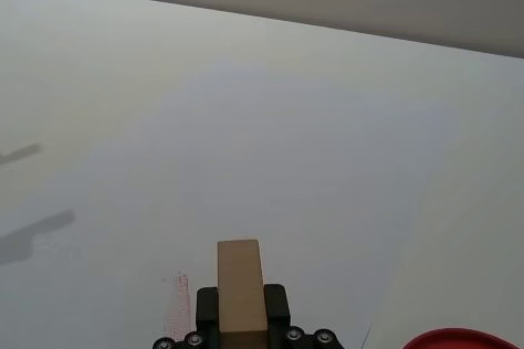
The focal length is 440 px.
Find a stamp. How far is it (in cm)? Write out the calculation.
Location: (241, 294)
Edges: (217, 308), (265, 306)
Span in the image = sqrt((265 - 217)^2 + (308 - 306)^2) = 48 px
Real span: about 1.8 cm
Depth = focal length * real span / span in the image = 440 * 1.8 / 48 = 16.5 cm
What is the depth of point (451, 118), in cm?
30.7
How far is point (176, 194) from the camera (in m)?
0.261
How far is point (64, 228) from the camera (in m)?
0.244
